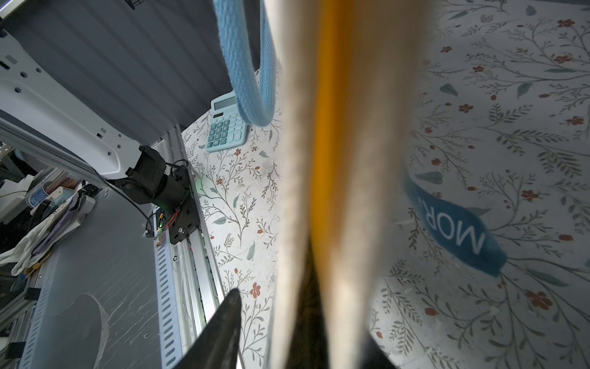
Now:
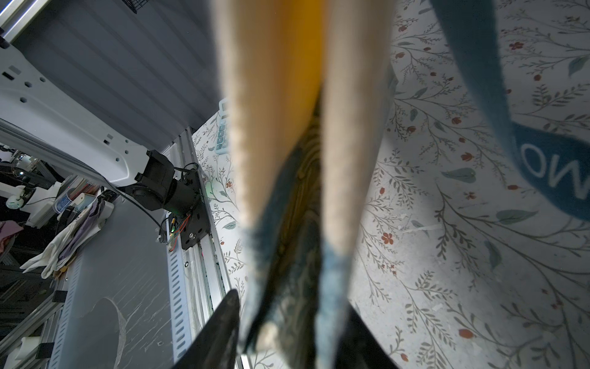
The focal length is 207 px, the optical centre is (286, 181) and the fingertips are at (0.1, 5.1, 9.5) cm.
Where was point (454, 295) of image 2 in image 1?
[422, 280]
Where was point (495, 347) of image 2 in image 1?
[453, 321]
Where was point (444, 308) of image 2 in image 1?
[414, 291]
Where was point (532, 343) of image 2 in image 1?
[482, 316]
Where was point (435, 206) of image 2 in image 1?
[408, 204]
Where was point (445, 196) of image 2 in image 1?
[417, 195]
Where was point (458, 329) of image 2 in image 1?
[425, 308]
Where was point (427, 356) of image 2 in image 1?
[399, 332]
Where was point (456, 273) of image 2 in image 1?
[424, 261]
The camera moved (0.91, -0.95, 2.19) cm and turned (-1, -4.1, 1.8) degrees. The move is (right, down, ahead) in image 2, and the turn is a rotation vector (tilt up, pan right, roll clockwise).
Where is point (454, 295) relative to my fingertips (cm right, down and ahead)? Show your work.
In image 1: (422, 280)
Lens distortion: small
Without the rotation = (422, 280) rotated by (1, 4.1, -1.8) degrees = (446, 276)
Parallax in y = 276 − 295 = -19 px
Pixels from centre = 276 − 181 = 95 px
Depth = (focal length × move down − pixels from centre × move ahead) ÷ parallax = (207 × (-0.95) − 95 × 2.19) ÷ (-19) = (-196.65 − 208.05) ÷ (-19) = -404.7 ÷ (-19) = 21.3 cm
Right of the camera ≈ 17.4 cm
Down from the camera ≈ 11.0 cm
Offset = (right, down, depth) − fingertips = (17.4, 11.0, 21.3) − (0.1, 5.1, 9.5) = (17.3, 5.9, 11.8) cm
Would the fingertips close on that exact spot? no
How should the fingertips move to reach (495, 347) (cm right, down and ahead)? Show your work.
In image 1: (453, 321)
Lens distortion: small
Without the rotation = (453, 321) rotated by (1, 4.1, -1.8) degrees = (481, 319)
Parallax in y = 319 − 347 = -28 px
Pixels from centre = 319 − 181 = 138 px
Depth = (focal length × move down − pixels from centre × move ahead) ÷ parallax = (207 × (-0.95) − 138 × 2.19) ÷ (-28) = (-196.65 − 302.22) ÷ (-28) = -498.87 ÷ (-28) = 17.8 cm
Right of the camera ≈ 18.1 cm
Down from the camera ≈ 13.3 cm
Offset = (right, down, depth) − fingertips = (18.1, 13.3, 17.8) − (0.1, 5.1, 9.5) = (18.0, 8.2, 8.3) cm
Would the fingertips close on that exact spot? no
